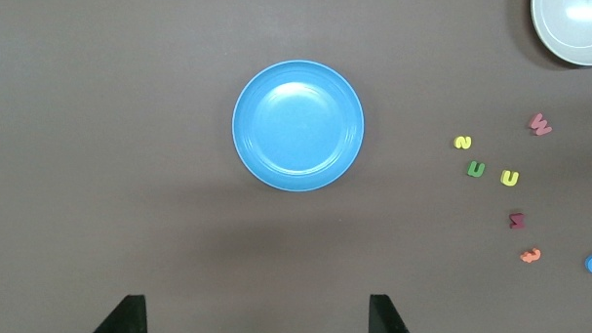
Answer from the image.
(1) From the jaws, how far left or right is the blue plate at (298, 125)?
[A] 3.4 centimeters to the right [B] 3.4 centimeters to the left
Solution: A
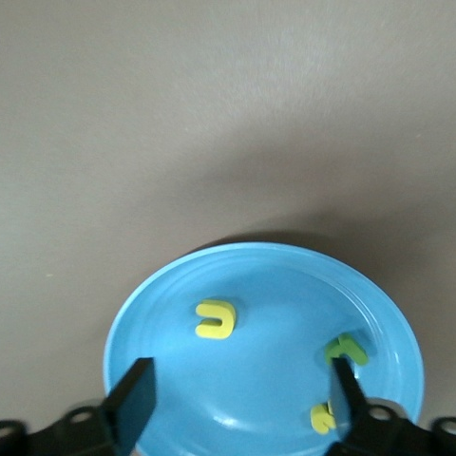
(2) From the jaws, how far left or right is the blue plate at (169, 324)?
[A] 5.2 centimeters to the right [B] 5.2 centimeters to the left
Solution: B
